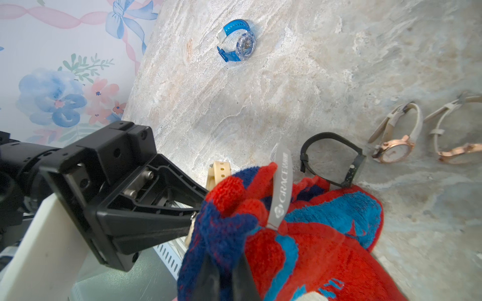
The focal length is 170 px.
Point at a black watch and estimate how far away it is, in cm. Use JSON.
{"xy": [327, 135], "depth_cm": 24.1}
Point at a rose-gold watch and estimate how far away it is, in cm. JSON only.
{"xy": [392, 151], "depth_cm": 19.2}
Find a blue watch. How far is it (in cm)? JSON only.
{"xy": [246, 42], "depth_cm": 30.2}
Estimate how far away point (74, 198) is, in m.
0.11
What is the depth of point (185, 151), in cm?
38.4
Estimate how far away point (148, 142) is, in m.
0.14
